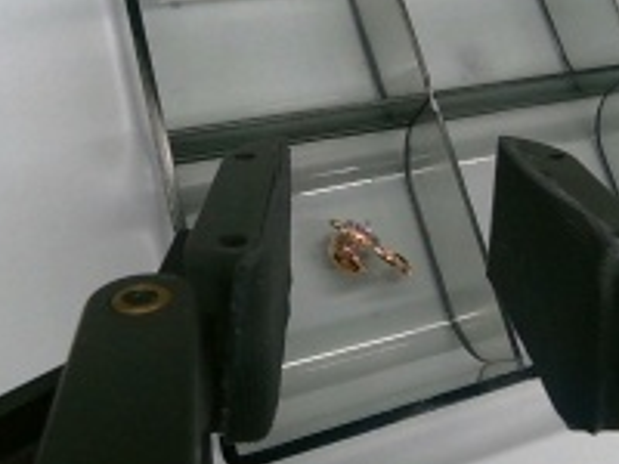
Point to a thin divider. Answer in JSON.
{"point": [441, 224]}
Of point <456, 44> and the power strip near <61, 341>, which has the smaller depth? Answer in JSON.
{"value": null}
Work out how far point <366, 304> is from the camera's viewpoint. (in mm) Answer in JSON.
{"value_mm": 158}
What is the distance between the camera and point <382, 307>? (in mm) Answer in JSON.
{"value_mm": 158}
